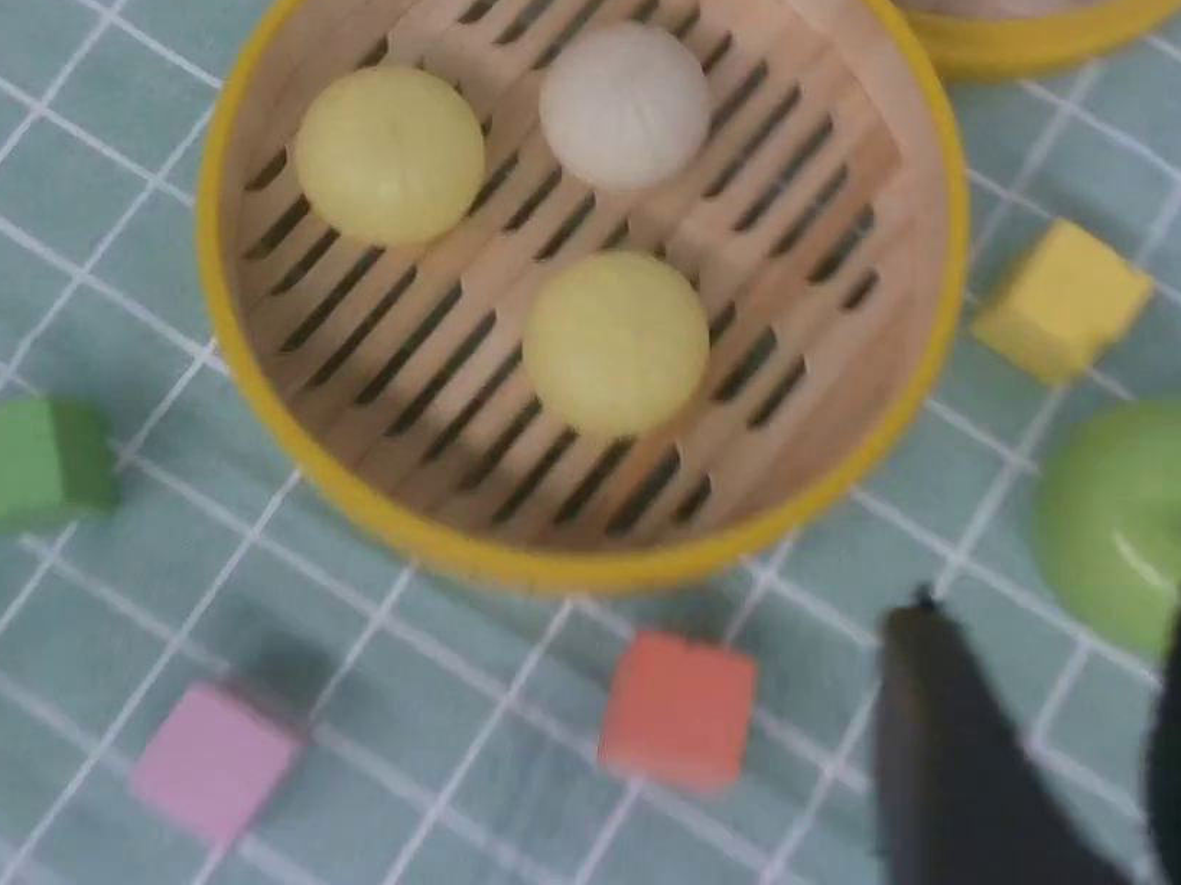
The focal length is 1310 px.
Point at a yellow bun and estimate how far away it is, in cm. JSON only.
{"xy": [390, 136], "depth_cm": 38.8}
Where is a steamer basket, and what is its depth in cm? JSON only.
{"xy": [807, 223], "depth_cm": 43.5}
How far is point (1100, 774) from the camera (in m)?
0.390
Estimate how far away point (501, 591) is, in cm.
40.5
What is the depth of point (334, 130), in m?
0.390
